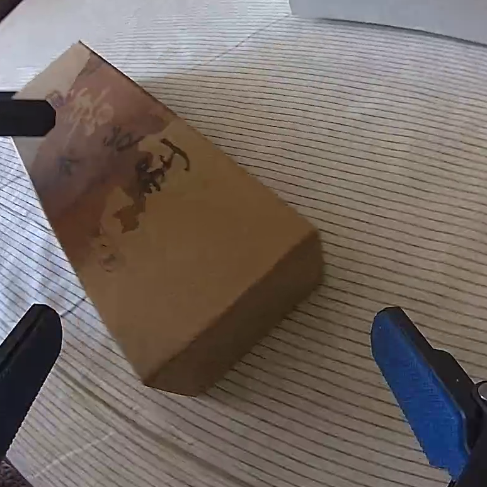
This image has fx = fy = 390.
> How far away from the viewer does the brown carton at pixel [187, 255] sit, in cm?
13.3
> I'd like to know the width of the brown carton at pixel [187, 255]. In cm, please.
7.4
